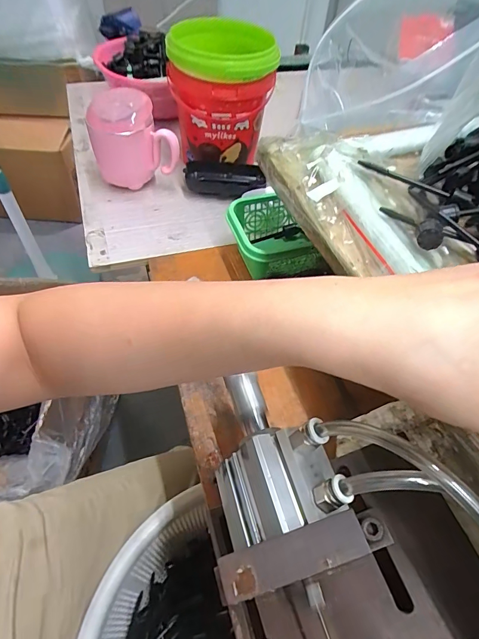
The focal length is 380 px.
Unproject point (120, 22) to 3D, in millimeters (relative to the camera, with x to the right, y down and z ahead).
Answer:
(-210, -528, 670)

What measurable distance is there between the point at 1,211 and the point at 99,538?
144.7 cm

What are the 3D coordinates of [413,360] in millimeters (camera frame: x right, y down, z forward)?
(59, 14, 128)

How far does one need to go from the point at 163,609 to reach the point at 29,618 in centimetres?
15.6

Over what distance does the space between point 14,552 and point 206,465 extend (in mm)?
225

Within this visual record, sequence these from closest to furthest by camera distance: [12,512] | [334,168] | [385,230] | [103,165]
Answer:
1. [385,230]
2. [334,168]
3. [12,512]
4. [103,165]

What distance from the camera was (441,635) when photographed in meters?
0.20

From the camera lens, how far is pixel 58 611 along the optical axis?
358mm

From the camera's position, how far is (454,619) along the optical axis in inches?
8.04

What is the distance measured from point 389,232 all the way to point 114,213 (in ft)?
1.14

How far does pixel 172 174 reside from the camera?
49.5 centimetres

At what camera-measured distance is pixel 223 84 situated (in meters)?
0.43

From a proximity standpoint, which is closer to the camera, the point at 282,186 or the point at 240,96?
the point at 282,186

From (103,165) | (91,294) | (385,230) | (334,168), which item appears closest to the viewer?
(91,294)

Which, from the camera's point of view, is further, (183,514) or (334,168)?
(183,514)

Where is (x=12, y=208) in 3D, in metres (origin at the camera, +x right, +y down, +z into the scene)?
(-0.629, -0.307, 1.045)

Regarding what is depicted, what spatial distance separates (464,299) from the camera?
13.1 cm

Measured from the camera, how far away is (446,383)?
12.8 centimetres

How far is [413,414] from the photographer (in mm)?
272

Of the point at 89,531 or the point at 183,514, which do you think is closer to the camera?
the point at 89,531

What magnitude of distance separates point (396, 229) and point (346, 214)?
0.04 m

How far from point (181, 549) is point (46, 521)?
18.3 cm

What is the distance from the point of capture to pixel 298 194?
296 mm
